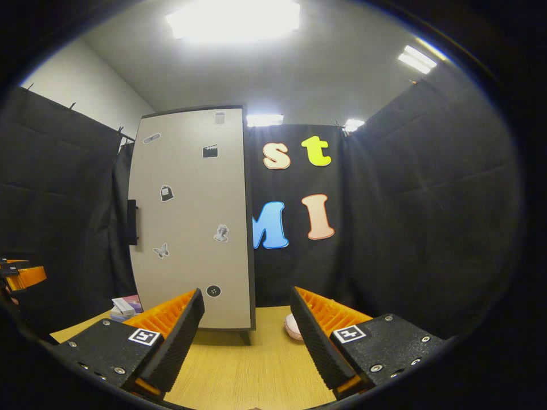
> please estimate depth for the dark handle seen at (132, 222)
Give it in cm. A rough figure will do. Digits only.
28
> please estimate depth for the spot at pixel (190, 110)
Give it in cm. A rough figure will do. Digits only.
34
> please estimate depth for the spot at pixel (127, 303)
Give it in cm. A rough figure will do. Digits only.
47
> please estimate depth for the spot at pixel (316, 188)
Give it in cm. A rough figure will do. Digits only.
116
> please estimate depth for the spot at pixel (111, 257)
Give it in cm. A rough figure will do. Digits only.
75
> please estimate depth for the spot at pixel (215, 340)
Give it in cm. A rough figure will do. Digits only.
45
